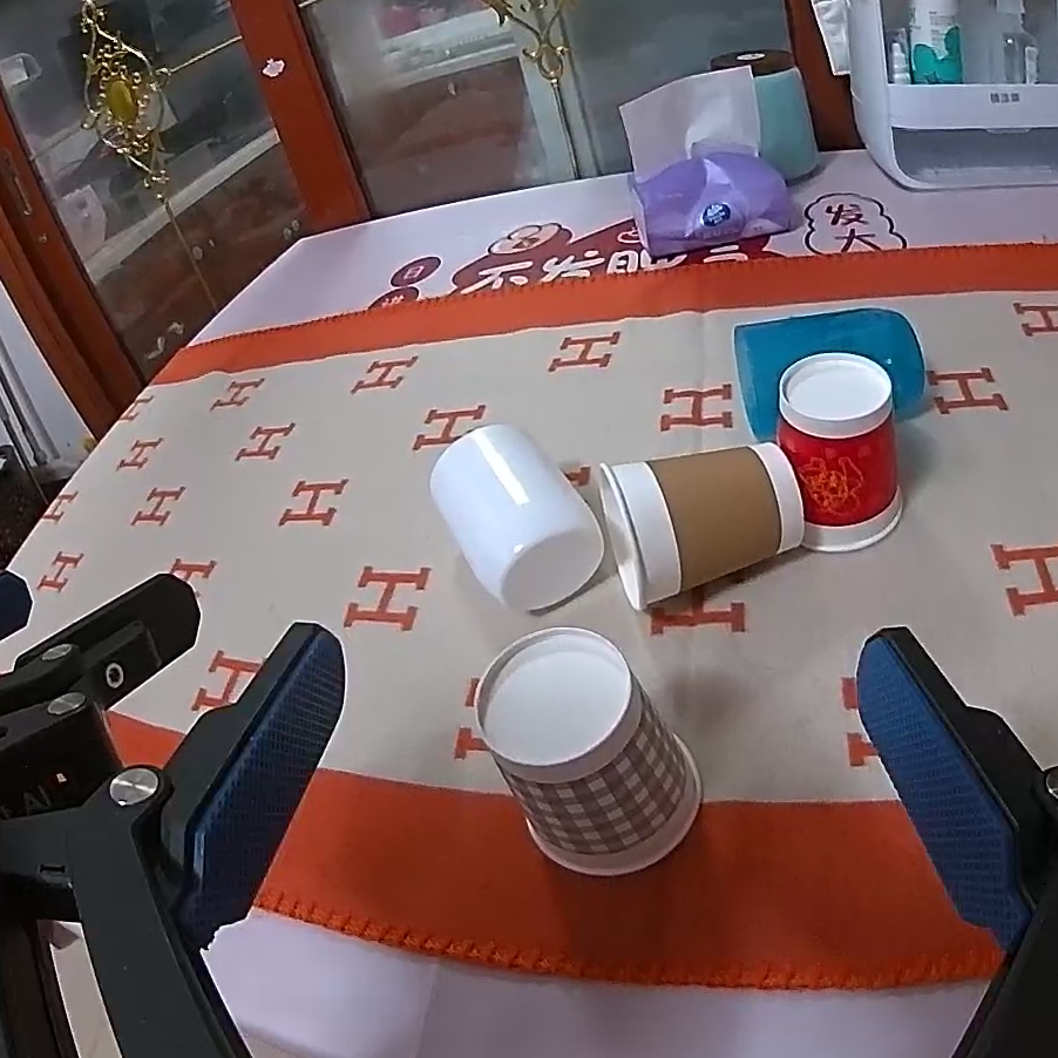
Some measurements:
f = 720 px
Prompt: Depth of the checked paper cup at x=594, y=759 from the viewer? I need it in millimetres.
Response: The depth is 207 millimetres.

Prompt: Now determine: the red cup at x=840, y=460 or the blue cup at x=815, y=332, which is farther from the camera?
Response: The blue cup is further.

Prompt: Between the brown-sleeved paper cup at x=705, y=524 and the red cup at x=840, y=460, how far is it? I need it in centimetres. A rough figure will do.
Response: Straight line: 7 centimetres.

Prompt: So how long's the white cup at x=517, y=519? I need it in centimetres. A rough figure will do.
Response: I'd put the white cup at x=517, y=519 at 10 centimetres.

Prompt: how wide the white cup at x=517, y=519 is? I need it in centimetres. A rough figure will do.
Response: roughly 6 centimetres

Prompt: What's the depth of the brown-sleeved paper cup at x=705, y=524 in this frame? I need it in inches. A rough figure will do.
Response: Maybe 12 inches.

